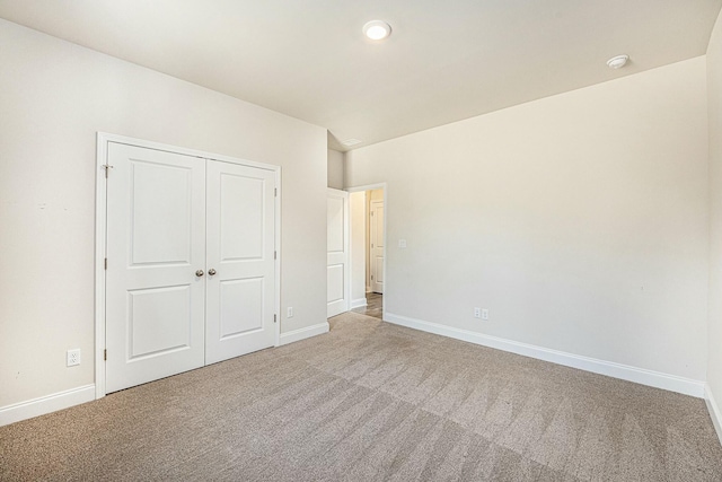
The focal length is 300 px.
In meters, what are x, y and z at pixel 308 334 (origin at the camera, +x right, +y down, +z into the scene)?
(-0.68, 1.21, 3.92)

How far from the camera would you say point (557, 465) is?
1.73 m

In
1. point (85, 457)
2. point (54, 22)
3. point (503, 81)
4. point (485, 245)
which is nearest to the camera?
point (85, 457)

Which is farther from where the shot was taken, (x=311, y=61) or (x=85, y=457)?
(x=311, y=61)

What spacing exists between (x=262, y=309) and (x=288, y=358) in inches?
25.1

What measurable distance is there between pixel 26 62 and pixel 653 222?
5.13 metres

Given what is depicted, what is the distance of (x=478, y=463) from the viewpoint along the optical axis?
1.75m

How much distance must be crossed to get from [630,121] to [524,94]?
3.12 ft

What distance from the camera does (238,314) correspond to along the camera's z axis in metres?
3.30

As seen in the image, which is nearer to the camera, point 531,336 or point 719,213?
point 719,213

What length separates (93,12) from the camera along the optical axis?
2.02 meters

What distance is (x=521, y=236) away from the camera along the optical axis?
3.39 meters

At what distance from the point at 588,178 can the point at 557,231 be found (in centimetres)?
57

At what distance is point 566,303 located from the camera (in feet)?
10.2

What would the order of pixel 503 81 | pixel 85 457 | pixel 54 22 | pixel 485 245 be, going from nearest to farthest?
pixel 85 457 → pixel 54 22 → pixel 503 81 → pixel 485 245

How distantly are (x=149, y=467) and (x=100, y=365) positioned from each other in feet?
3.97

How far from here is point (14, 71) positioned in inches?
84.0

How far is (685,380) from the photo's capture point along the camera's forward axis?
2.53 meters

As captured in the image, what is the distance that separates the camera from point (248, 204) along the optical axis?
3.39 meters

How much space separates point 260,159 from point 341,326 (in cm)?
251

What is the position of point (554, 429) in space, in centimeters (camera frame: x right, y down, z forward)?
(131, 128, 206)

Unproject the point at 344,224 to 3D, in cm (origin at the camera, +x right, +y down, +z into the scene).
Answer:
(-28, -29, 514)
